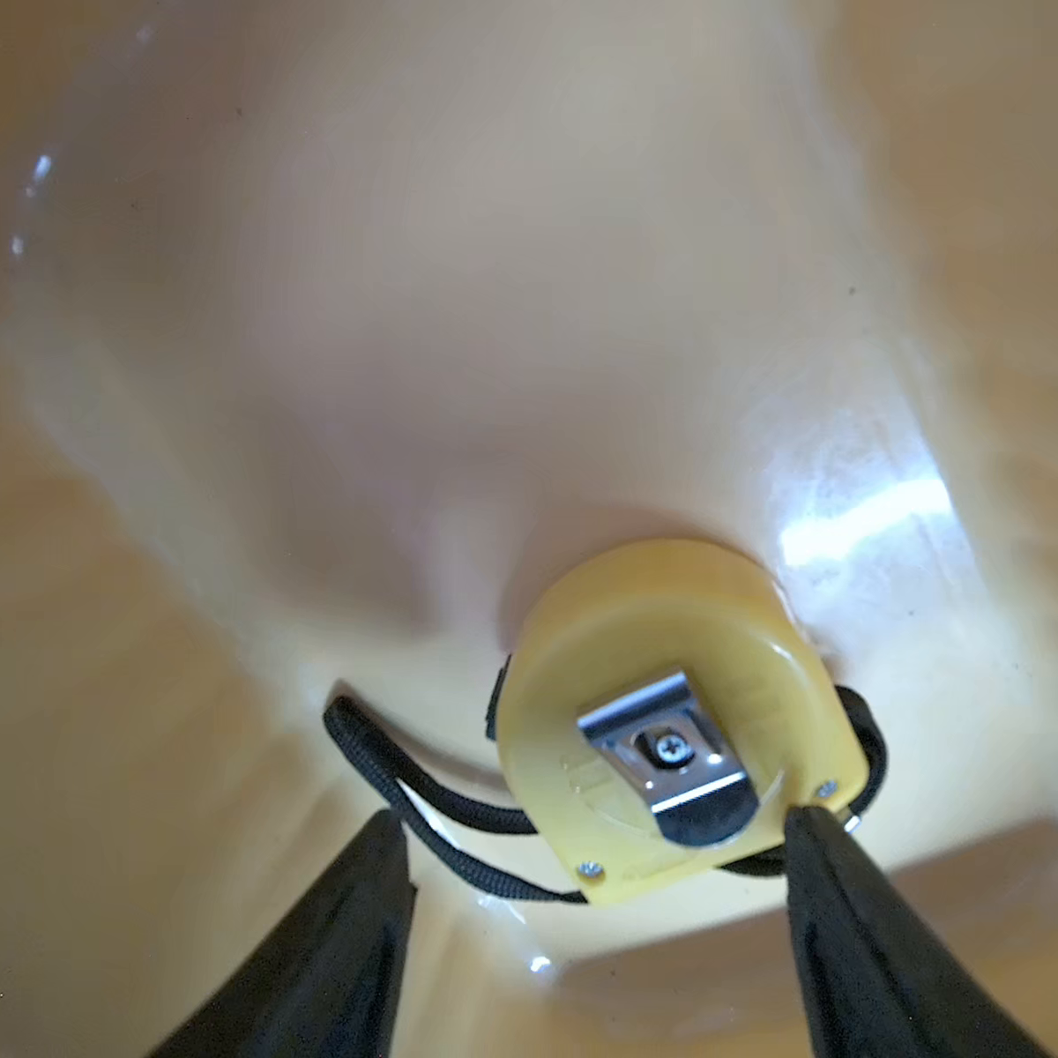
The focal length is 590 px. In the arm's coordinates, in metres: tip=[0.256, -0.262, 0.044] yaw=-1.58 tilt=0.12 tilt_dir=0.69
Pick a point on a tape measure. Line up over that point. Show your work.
Tape measure: at (670, 716)
Spot straight below the gripper: (591, 805)
Error right in the image ≈ 0.013 m
Error up in the image ≈ 0.020 m
Image right, in the arm's axes = (cos(yaw), sin(yaw)) = (cos(-1.58), sin(-1.58)) = (-0.009, -1.000)
Image up, in the arm's axes = (-sin(yaw), cos(yaw)) = (1.000, -0.009)
Move = error right × image right + error up × image up = 0.013 × (-0.009, -1.000) + 0.020 × (1.000, -0.009) = (0.020, -0.013) m
New position = tip + move = (0.256, -0.262) + (0.020, -0.013) = (0.276, -0.275) m
Distance to move = √(0.020² + (-0.013)²) = 0.024 m
Lined up to begin with (within 0.02 m)? 0.024 ≥ 0.02, so no
